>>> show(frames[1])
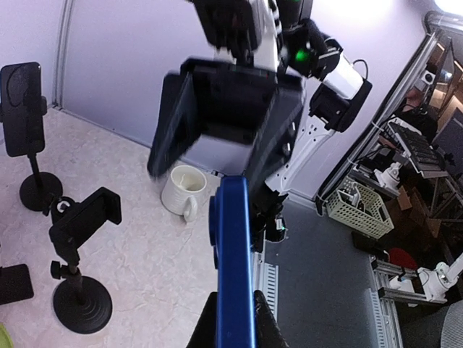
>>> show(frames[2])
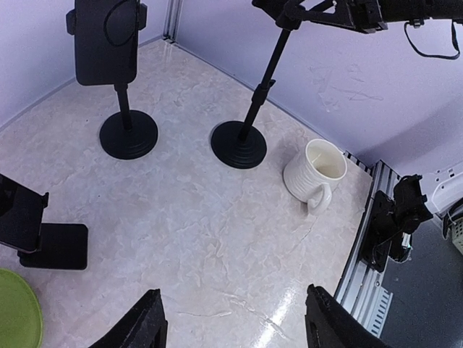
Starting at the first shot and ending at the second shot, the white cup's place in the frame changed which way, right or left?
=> Right
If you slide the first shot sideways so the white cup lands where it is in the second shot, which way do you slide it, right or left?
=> Right
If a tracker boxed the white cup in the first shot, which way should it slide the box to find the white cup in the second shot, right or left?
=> Right
